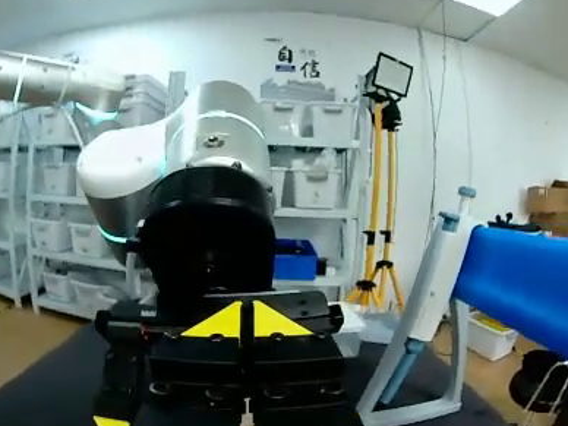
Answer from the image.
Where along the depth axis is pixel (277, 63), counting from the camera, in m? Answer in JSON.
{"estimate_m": 2.290}
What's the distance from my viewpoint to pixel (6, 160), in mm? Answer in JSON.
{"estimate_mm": 2099}
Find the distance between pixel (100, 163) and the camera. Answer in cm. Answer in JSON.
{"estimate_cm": 25.7}
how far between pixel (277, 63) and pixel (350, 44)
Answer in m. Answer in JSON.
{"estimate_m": 0.673}
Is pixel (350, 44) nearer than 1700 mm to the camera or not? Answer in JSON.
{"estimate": false}
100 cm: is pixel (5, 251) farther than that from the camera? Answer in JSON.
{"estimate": true}
